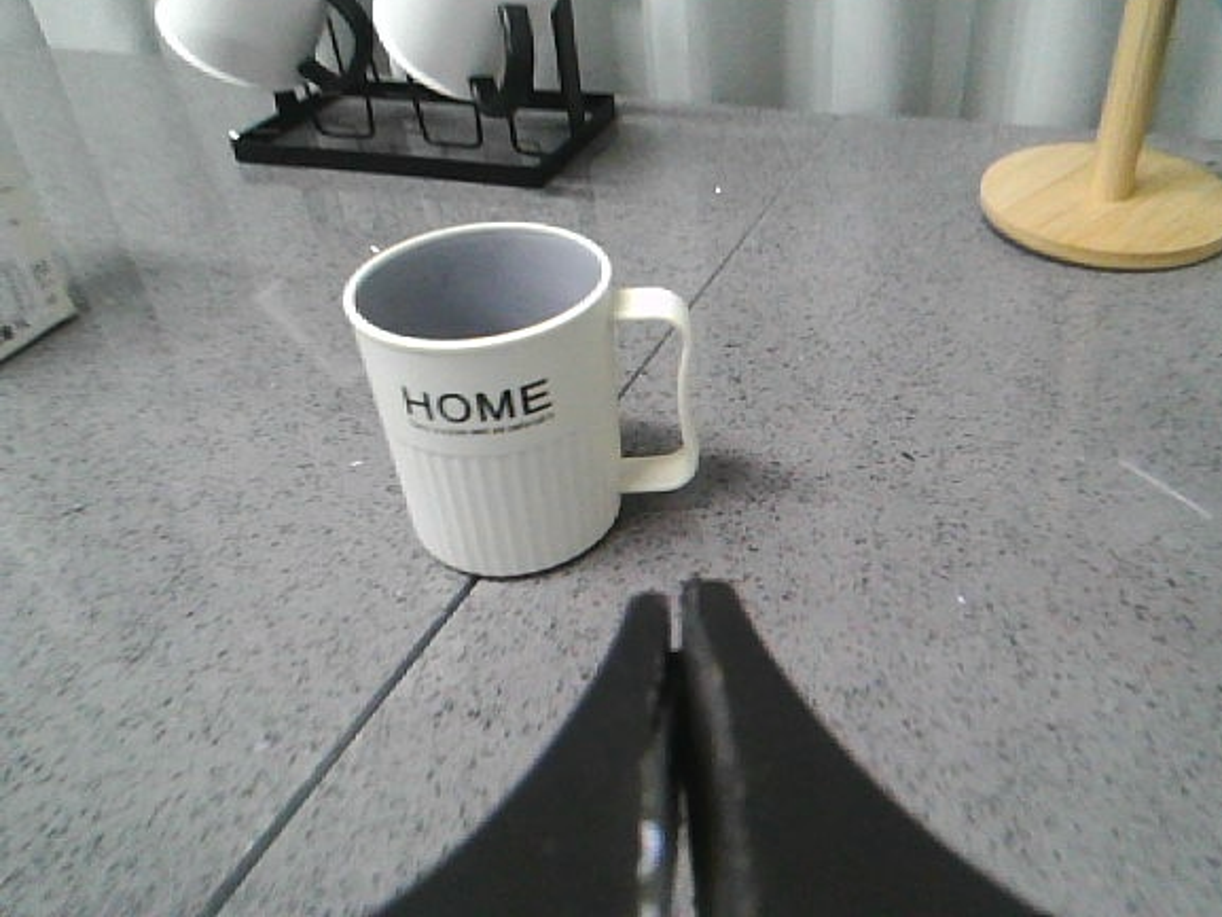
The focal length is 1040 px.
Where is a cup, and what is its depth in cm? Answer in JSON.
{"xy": [477, 382], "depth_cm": 30.1}
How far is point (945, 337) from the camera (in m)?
0.464
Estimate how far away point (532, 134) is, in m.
0.683
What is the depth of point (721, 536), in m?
0.363
